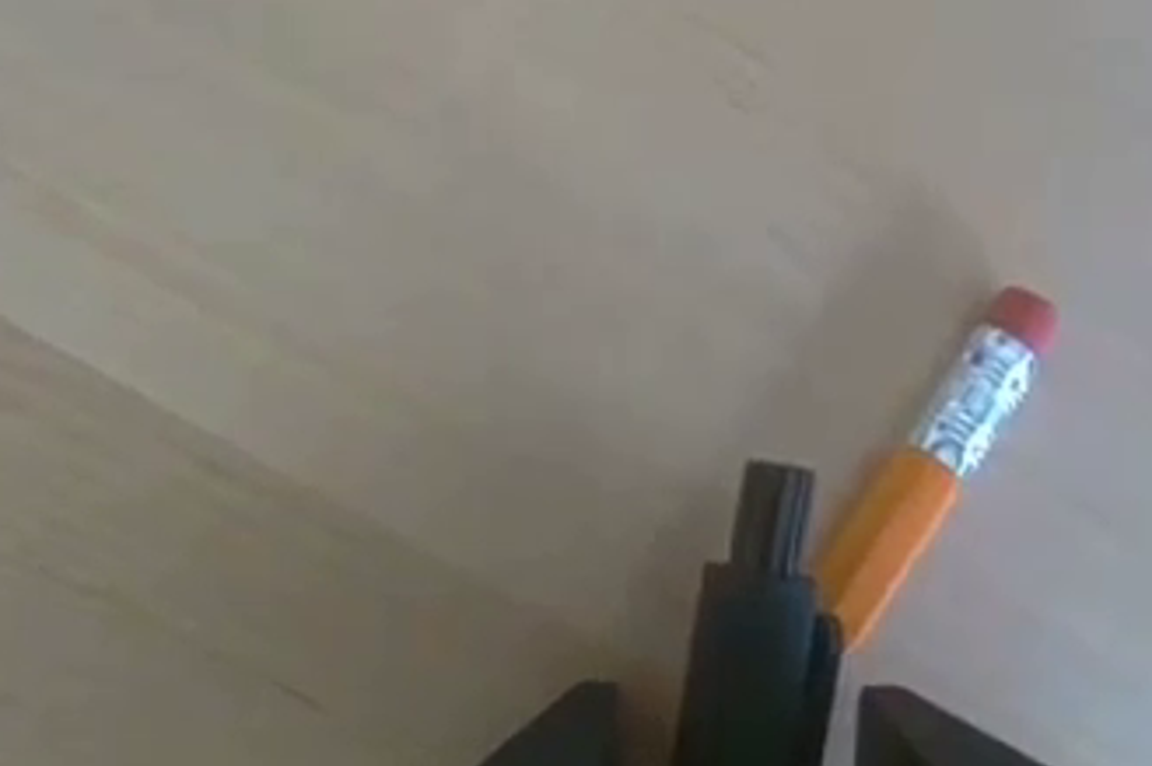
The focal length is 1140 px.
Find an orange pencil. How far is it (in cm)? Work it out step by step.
Position in the image: (891, 522)
Edge pixels: (833, 612), (1038, 299)
Apparent size = sqrt((1038 - 833)^2 + (612 - 299)^2) = 374 px
True size ≈ 4.0 cm
Depth = focal length * true size / apparent size = 1140 * 4.0 / 374 = 12.2 cm
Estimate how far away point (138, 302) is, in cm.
11.1
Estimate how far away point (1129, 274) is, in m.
0.121
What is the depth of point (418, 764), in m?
0.113
